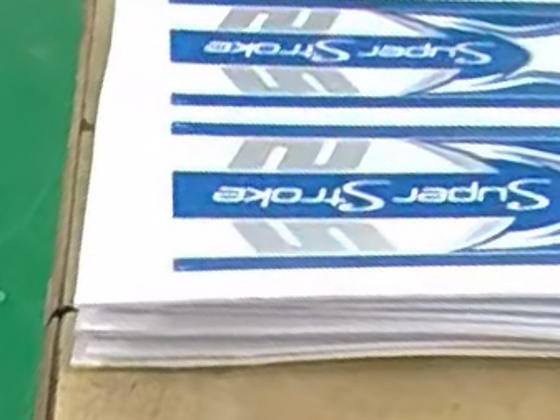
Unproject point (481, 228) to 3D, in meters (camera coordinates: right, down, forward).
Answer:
(0.075, 0.007, 0.411)

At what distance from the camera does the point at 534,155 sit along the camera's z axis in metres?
0.453

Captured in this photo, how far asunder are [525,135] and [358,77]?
7.9 cm

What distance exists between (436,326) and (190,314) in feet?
0.277

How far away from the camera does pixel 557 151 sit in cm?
46.3

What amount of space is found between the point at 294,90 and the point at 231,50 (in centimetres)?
4.0

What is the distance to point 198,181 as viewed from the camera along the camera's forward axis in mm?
425

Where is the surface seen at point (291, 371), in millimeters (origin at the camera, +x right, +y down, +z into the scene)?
(4, 56, 381)

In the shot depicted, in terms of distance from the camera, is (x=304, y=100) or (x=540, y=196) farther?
(x=304, y=100)

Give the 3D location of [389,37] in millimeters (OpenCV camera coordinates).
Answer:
(51, -80, 520)

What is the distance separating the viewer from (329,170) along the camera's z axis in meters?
0.439

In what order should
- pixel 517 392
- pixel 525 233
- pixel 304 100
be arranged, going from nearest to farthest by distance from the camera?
1. pixel 517 392
2. pixel 525 233
3. pixel 304 100

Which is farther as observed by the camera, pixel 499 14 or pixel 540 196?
pixel 499 14

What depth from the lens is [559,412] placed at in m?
0.369

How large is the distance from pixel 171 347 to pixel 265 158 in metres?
0.104

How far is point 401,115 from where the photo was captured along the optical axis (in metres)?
0.466

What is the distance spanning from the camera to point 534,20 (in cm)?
53.3

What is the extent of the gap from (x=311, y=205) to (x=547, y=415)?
0.392 ft

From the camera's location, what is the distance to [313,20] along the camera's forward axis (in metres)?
0.523

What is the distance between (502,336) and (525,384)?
1.9 centimetres

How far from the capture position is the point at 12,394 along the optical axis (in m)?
1.637

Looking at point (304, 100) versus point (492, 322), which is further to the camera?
point (304, 100)

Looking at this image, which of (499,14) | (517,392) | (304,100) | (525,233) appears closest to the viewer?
(517,392)
